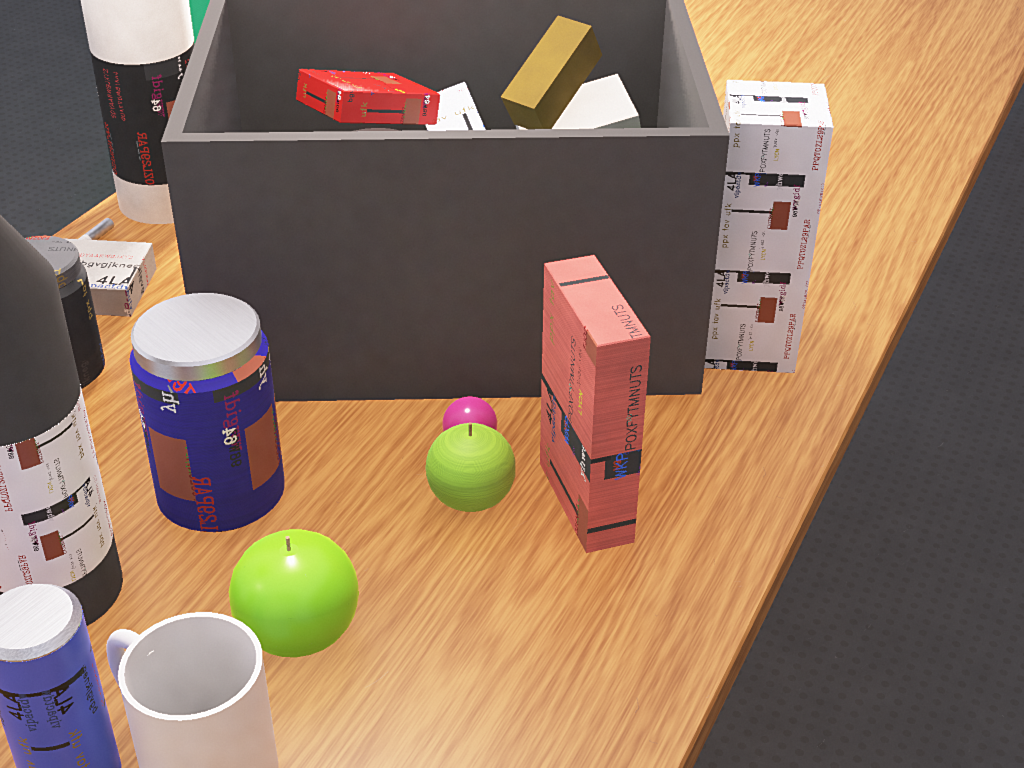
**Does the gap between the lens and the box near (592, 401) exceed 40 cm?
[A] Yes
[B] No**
[A]

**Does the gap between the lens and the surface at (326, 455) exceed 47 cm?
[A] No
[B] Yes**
[B]

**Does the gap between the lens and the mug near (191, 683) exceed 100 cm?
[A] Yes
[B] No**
[B]

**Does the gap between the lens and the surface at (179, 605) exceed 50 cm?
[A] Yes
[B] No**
[A]

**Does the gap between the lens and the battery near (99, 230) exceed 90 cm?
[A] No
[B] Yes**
[B]

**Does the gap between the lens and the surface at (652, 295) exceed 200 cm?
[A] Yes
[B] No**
[B]

